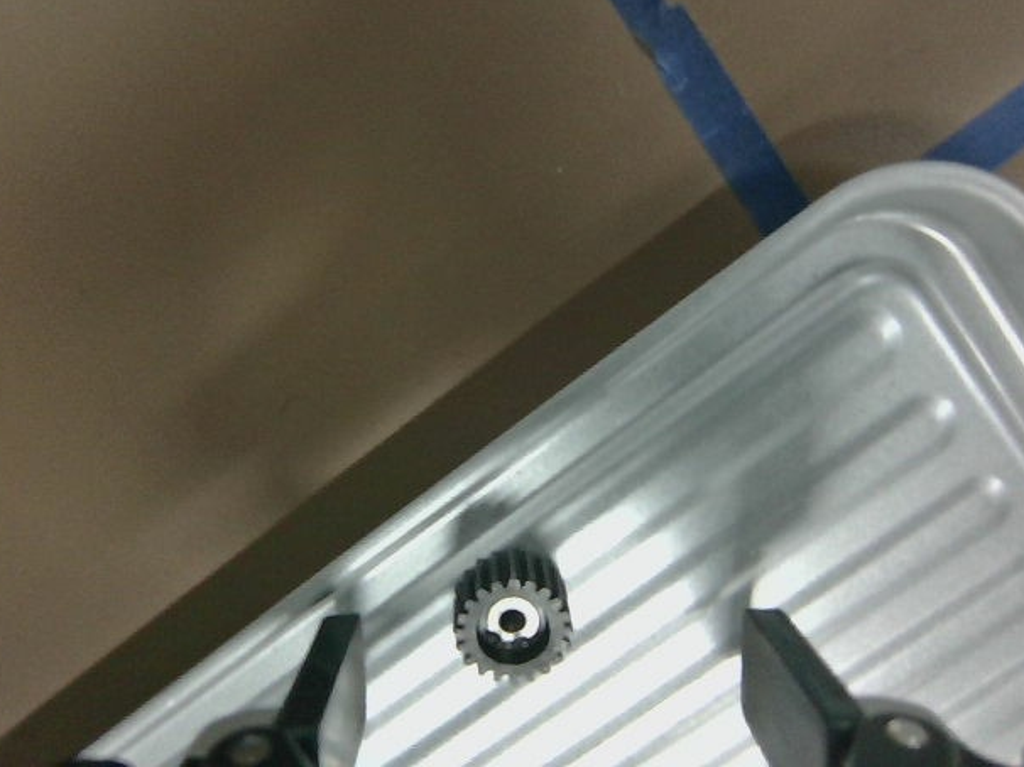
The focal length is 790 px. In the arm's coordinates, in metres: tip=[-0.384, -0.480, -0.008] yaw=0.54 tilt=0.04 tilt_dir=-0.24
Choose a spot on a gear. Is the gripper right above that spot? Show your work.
Gear: pixel (512, 615)
Where the gripper would land: (549, 644)
Error right in the picture ≈ -0.008 m
Error up in the picture ≈ 0.014 m
Picture right, in the arm's axes = (cos(yaw), sin(yaw)) = (cos(0.54), sin(0.54)) = (0.858, 0.514)
Picture up, in the arm's axes = (-sin(yaw), cos(yaw)) = (-0.514, 0.858)
Move = error right * picture right + error up * picture up = -0.008 * (0.858, 0.514) + 0.014 * (-0.514, 0.858) = (-0.014, 0.008) m
New position = tip + move = (-0.384, -0.480) + (-0.014, 0.008) = (-0.398, -0.472) m
Distance to move = sqrt((-0.014)^2 + 0.008^2) = 0.016 m
Lined up (within 0.02 m)? 0.016 < 0.02, so yes
